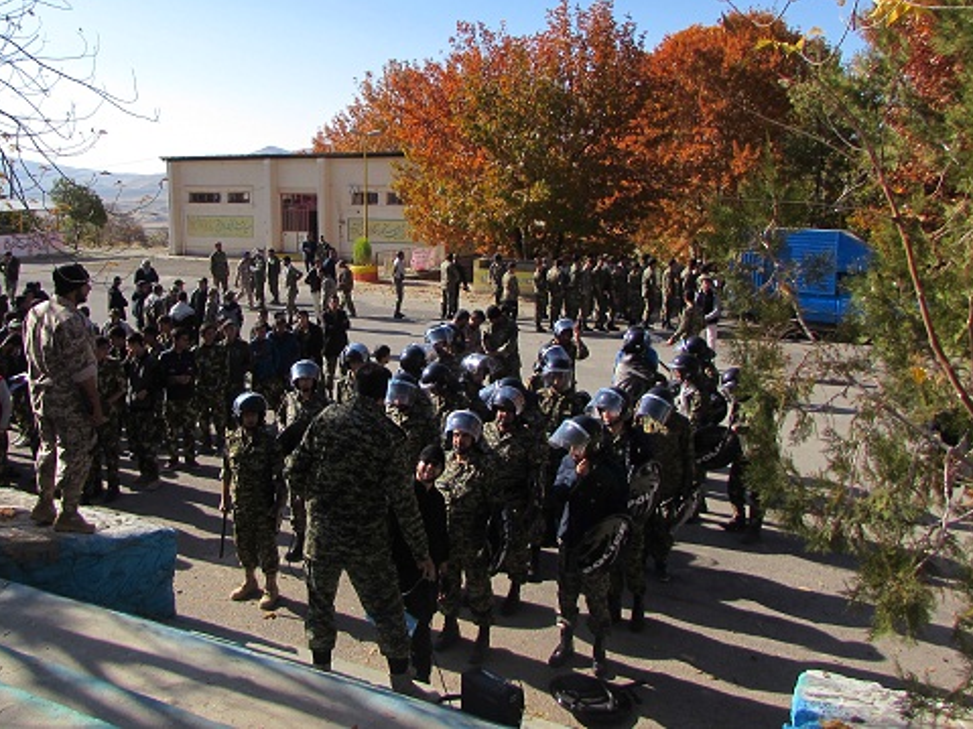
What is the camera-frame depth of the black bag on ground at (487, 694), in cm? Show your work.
Edges: (460, 687), (525, 707)
True size parallel to the image plane ≈ 33.1 cm
Apparent size = sqrt((525 - 460)^2 + (707 - 687)^2) = 68 px
Focal length ≈ 910 px
Depth = focal length * true size / apparent size = 910 * 33.1 / 68 = 443.0 cm
